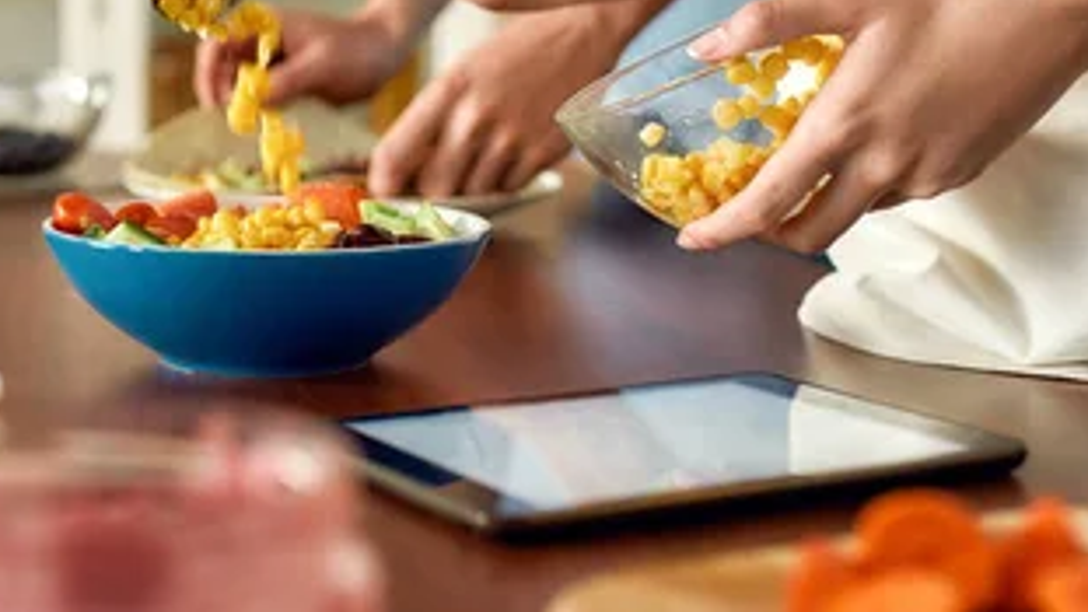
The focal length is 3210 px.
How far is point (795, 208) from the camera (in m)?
1.335
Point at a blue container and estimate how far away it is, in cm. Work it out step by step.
Position in the image: (267, 299)
Edge pixels: (89, 302), (456, 288)
Apparent span = √((456 - 89)² + (302 - 288)²) = 367 px
Real span ≈ 14.7 cm
Depth = focal length · real span / apparent span = 3210 · 14.7 / 367 = 128.6 cm
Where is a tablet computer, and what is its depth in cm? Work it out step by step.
Position in the image: (659, 452)
Edge pixels: (365, 466), (1016, 445)
Apparent span = √((1016 - 365)² + (466 - 445)²) = 651 px
Real span ≈ 23.2 cm
Depth = focal length · real span / apparent span = 3210 · 23.2 / 651 = 114.4 cm
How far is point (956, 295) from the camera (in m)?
1.374
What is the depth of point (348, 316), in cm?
127.9
